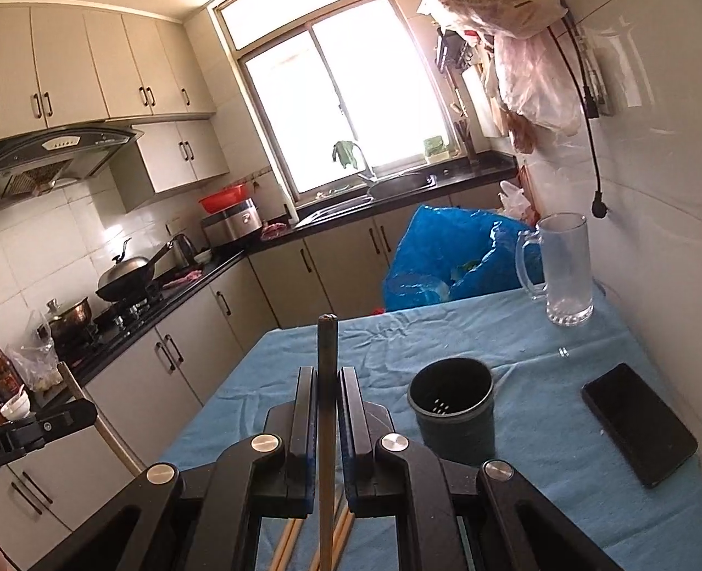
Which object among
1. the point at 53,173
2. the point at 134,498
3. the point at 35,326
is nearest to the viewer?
the point at 134,498

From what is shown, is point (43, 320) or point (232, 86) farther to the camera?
point (232, 86)

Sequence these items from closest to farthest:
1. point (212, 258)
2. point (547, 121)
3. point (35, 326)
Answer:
point (547, 121) → point (35, 326) → point (212, 258)

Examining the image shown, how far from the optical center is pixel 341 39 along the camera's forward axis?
5.693 feet

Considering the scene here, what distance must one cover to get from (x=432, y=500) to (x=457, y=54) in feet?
5.93

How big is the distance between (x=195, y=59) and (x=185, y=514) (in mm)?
2664

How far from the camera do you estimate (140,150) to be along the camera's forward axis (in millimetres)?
1431

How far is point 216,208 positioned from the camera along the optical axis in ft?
6.60

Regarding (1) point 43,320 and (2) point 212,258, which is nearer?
(1) point 43,320

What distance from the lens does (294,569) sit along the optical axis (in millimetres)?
234

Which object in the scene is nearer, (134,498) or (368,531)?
(134,498)

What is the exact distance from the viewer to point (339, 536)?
0.856 ft

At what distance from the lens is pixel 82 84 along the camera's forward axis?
38.65 inches

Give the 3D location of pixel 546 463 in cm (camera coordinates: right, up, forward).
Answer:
(19.8, -17.3, 26.0)

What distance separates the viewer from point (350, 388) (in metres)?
0.11

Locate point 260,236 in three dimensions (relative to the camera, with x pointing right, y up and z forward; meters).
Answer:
(-0.520, 0.287, 1.890)

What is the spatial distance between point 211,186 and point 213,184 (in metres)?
0.02

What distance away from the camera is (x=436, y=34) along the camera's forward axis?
1.53 meters

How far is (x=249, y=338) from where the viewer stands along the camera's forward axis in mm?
1662

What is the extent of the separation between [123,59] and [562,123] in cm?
202.1

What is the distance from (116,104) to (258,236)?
1.12 meters

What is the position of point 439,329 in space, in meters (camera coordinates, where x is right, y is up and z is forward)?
(0.150, -0.074, 0.557)

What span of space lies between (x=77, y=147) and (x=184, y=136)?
938mm
